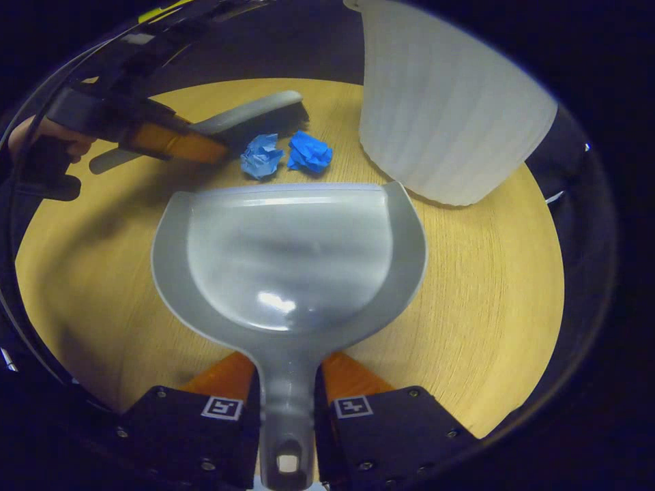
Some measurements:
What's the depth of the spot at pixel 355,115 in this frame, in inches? About 10.7 in from the camera.
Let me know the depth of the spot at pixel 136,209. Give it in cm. Roughly 17.8 cm from the viewpoint.
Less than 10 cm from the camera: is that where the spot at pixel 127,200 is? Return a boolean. false
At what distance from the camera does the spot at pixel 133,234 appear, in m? That's 0.166 m.
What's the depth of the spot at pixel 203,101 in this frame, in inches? It's about 11.0 in away.
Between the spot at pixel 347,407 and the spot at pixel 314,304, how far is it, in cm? That's roughly 9.4 cm.
